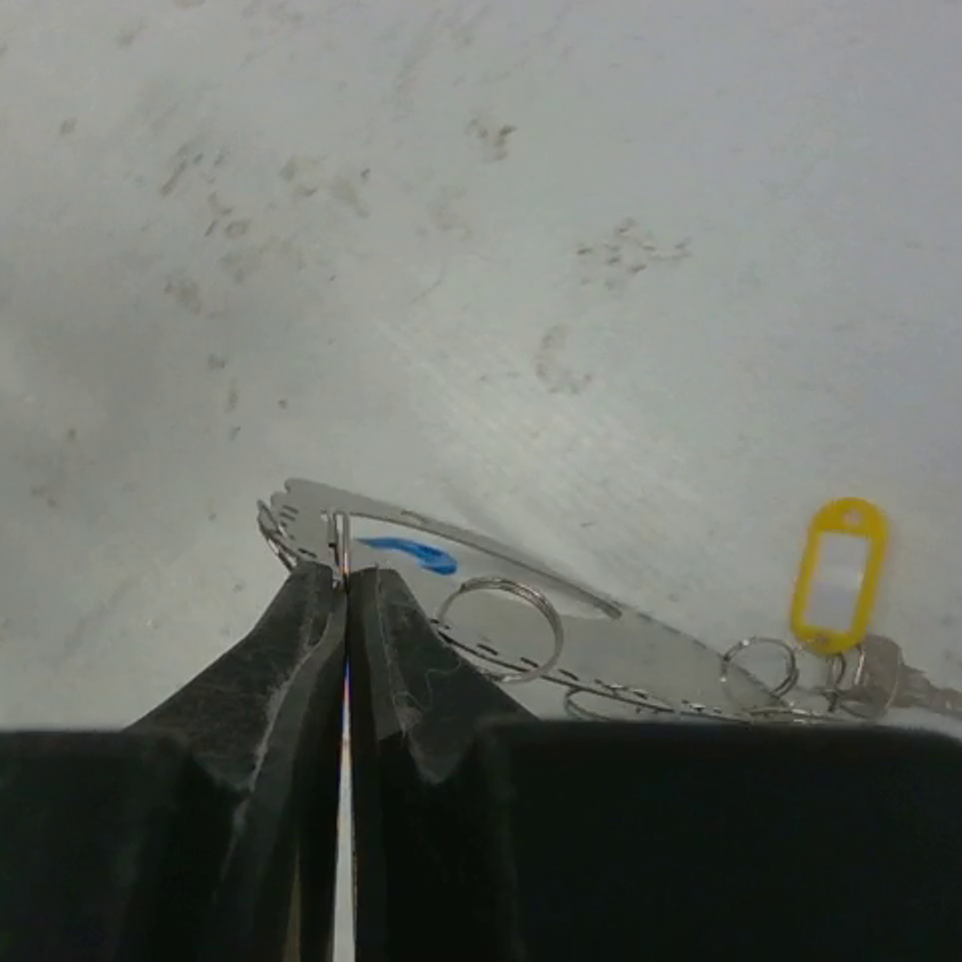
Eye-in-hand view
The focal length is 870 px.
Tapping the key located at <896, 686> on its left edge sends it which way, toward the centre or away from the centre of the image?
away from the centre

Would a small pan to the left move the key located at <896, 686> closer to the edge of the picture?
yes

